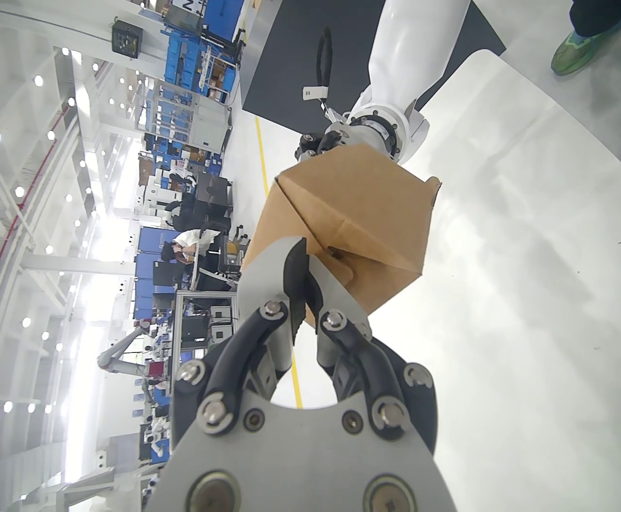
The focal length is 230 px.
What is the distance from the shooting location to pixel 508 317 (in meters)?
0.330

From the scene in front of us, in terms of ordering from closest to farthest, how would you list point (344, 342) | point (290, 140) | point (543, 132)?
1. point (344, 342)
2. point (543, 132)
3. point (290, 140)

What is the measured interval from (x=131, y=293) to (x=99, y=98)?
4.866 metres

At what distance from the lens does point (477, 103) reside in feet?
1.263

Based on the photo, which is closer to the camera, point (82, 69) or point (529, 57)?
point (529, 57)

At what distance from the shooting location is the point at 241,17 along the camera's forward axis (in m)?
4.714

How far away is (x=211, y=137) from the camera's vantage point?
5.565 metres

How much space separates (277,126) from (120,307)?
5.298 metres

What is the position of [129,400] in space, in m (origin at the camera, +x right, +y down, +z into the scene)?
(-3.858, 3.143, 4.898)

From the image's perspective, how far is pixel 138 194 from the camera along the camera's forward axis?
5916 millimetres

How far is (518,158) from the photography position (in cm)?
33.1

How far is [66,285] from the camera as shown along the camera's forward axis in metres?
4.959

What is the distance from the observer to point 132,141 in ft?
19.613

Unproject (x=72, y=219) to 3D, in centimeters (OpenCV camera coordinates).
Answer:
(-566.2, -97.6, 535.0)

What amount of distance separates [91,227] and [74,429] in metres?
4.656

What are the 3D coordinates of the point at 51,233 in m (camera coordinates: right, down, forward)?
(-5.639, -0.566, 4.821)

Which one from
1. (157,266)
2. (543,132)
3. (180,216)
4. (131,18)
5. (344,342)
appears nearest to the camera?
(344,342)

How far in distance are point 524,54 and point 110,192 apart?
7.874m

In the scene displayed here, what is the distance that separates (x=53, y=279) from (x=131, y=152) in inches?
143.91

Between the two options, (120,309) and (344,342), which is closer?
(344,342)

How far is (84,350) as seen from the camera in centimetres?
486.2

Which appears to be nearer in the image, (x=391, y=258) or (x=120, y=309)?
(x=391, y=258)

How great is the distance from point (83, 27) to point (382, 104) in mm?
8323
